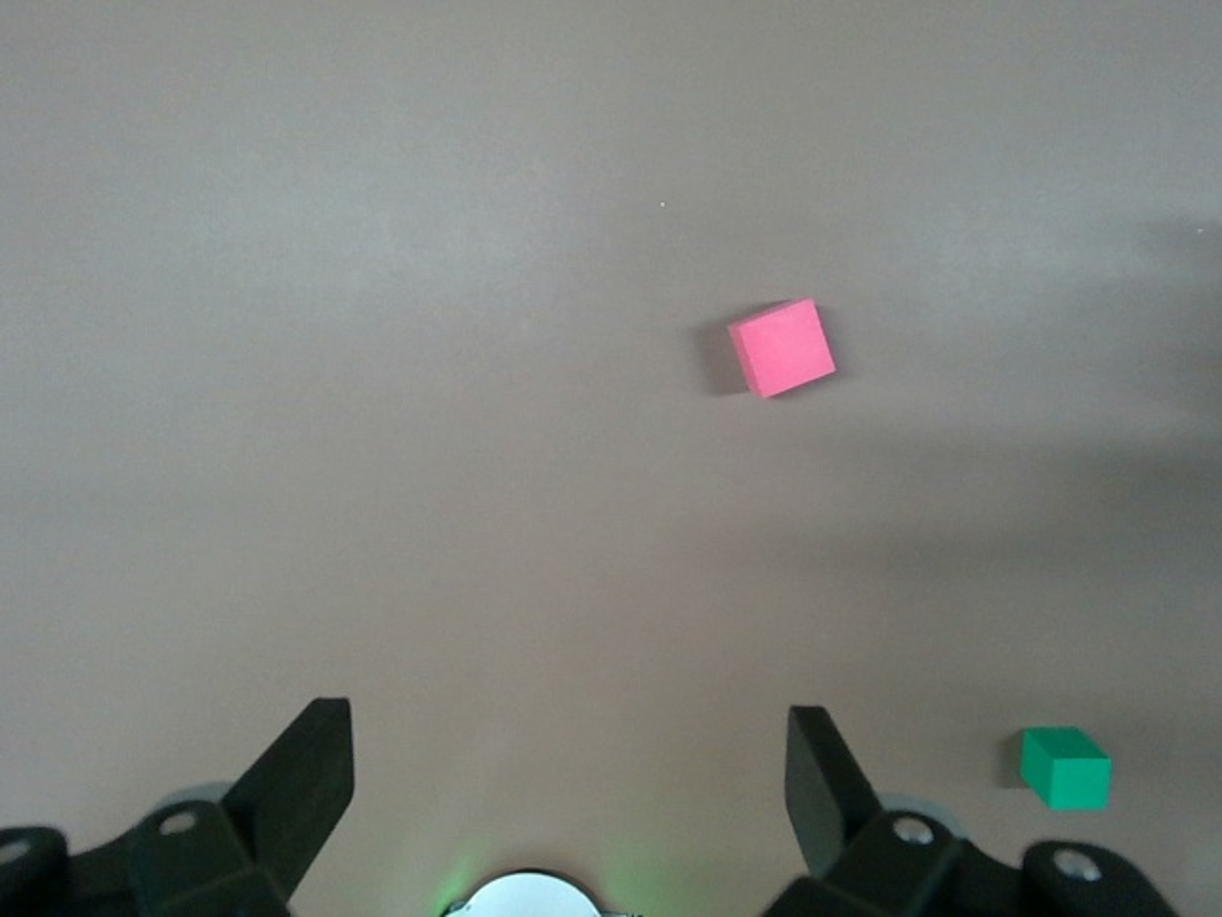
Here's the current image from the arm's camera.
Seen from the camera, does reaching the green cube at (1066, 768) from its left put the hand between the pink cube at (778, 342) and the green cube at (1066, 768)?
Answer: yes
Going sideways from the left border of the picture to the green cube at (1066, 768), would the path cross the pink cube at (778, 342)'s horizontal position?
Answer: yes
